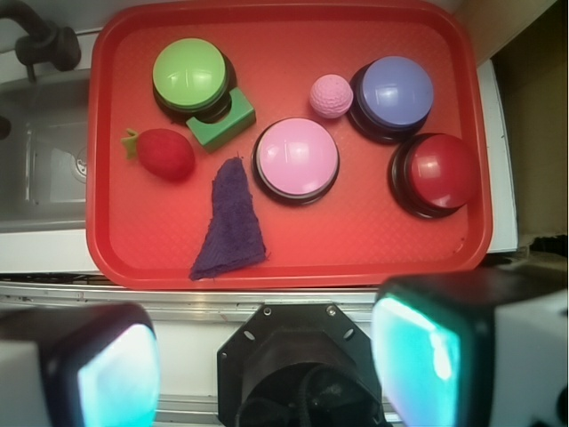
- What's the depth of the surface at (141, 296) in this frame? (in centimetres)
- 29.2 cm
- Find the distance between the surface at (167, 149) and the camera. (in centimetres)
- 27.5 cm
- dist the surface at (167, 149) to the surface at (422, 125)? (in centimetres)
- 25.6 cm
